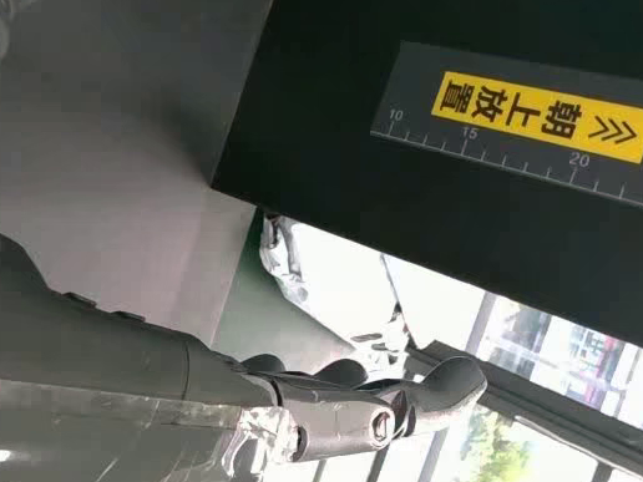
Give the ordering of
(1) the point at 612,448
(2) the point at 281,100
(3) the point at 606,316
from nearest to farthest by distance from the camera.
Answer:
1. (3) the point at 606,316
2. (2) the point at 281,100
3. (1) the point at 612,448

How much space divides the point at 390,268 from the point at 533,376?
207.3 cm

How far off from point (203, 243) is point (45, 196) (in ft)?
0.323

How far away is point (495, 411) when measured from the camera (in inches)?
90.10

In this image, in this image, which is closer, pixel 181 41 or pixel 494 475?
pixel 181 41

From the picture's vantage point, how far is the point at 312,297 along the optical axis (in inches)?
15.94

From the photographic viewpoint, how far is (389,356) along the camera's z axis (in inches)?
23.02

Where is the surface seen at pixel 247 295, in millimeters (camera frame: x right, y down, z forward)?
(-55, 41, 410)

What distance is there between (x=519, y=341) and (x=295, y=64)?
225.0 centimetres

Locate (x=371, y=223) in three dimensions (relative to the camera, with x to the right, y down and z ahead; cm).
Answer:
(2.6, -0.9, 27.3)

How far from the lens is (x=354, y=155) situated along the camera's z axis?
279mm

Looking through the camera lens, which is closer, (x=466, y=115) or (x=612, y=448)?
(x=466, y=115)

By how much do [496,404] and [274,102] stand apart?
2.259m

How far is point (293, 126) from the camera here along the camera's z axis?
0.988 ft

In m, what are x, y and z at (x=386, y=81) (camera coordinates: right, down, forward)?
(0.034, -0.081, 0.271)

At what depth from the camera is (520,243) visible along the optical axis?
0.233 m

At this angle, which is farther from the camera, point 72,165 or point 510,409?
point 510,409

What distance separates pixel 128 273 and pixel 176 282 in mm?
33

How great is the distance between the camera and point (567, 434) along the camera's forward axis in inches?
83.66

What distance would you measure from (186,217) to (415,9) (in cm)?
16.7

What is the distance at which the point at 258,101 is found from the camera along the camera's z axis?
0.315m

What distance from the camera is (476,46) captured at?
0.805 feet

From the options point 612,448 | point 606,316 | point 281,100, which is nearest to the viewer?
point 606,316
